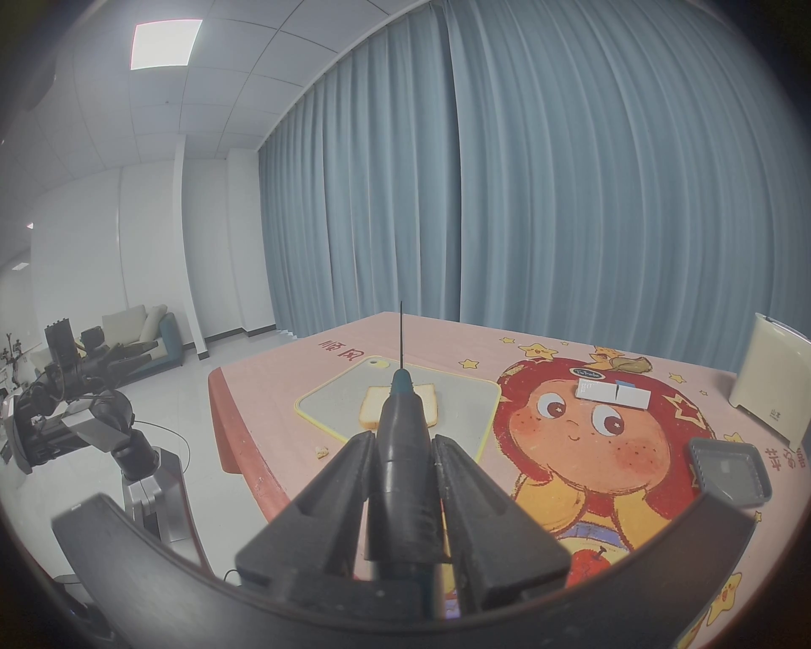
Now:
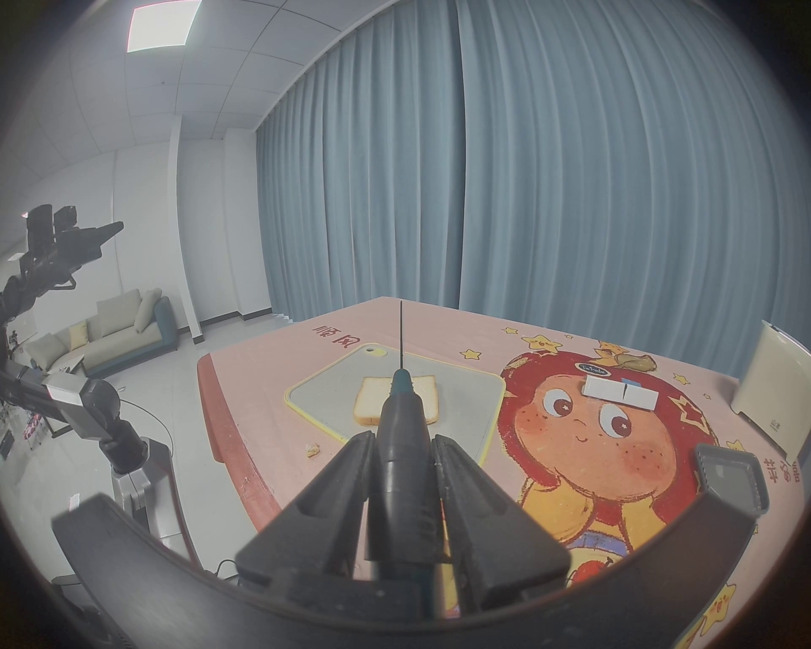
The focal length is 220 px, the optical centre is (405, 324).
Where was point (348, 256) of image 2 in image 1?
[351, 272]
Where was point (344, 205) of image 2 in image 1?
[346, 223]
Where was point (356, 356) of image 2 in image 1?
[360, 368]
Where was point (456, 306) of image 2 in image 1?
[457, 318]
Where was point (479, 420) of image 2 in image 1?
[475, 423]
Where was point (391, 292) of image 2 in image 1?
[393, 307]
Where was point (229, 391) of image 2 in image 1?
[241, 401]
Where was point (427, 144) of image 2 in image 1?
[423, 163]
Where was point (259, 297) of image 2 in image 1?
[264, 313]
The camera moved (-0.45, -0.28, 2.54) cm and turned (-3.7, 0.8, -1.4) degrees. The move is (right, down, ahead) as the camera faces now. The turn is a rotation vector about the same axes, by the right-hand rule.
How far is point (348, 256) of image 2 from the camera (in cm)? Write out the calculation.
Match in image 1: (351, 272)
Lens distortion: small
Corrected for the turn = (351, 272) rotated by (3.7, -0.8, 1.4) degrees = (348, 255)
Disparity in y = 255 - 256 = -1 px, too small to triangulate
Estimated depth ≈ 162.3 cm
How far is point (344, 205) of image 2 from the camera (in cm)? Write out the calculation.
Match in image 1: (346, 223)
Lens distortion: too large to triangulate
Estimated depth ≈ 149.1 cm
